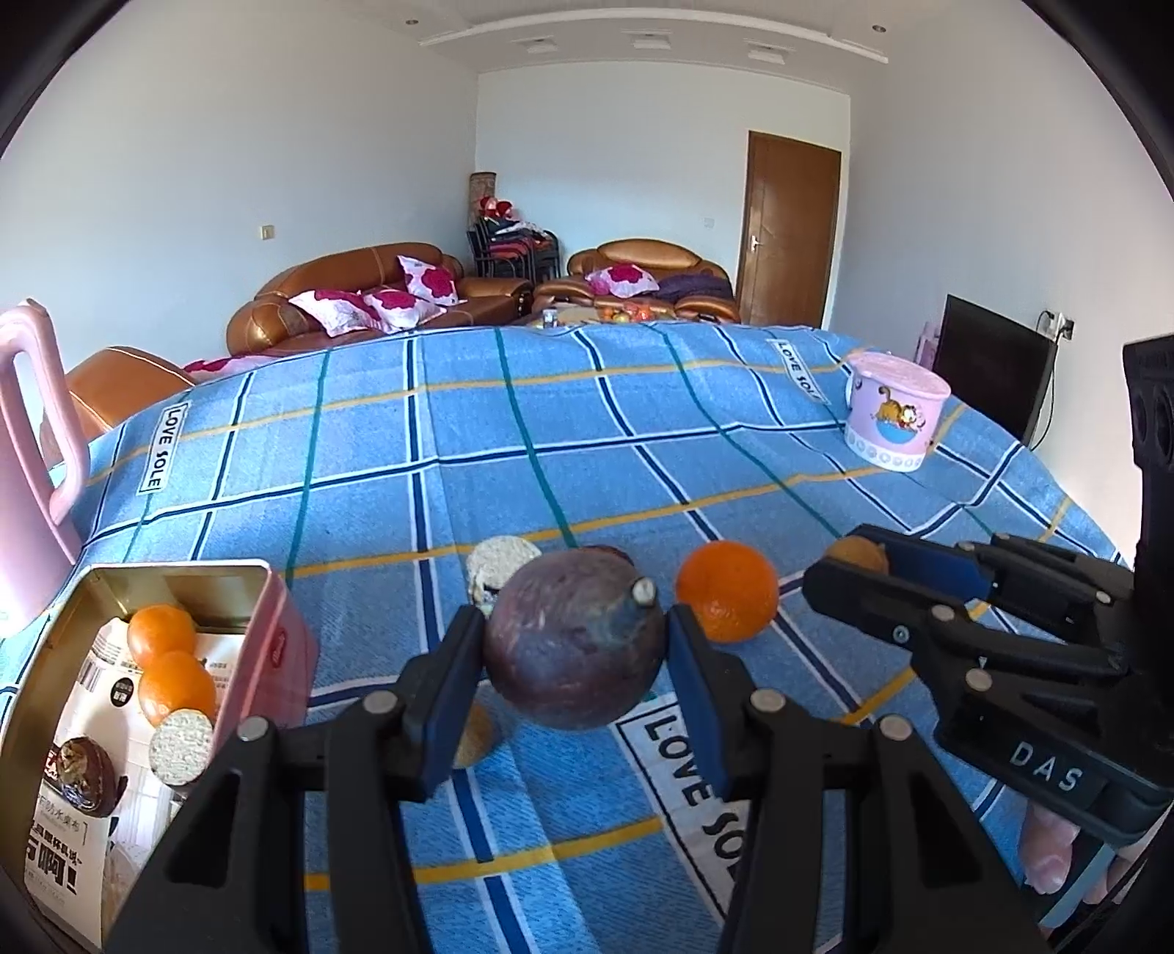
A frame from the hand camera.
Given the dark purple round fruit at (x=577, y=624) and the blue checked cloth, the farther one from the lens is the blue checked cloth.
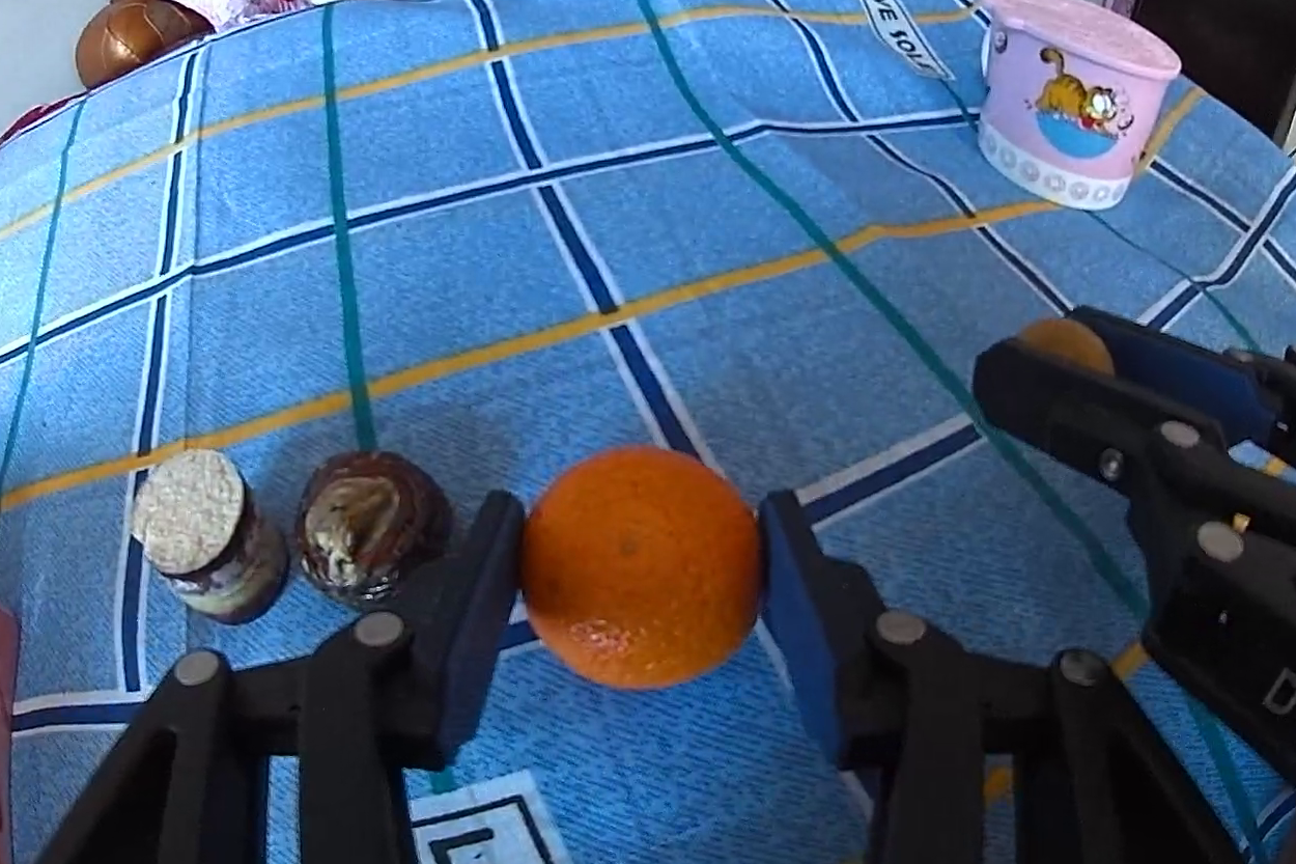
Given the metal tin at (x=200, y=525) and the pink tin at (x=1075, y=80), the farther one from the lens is the pink tin.
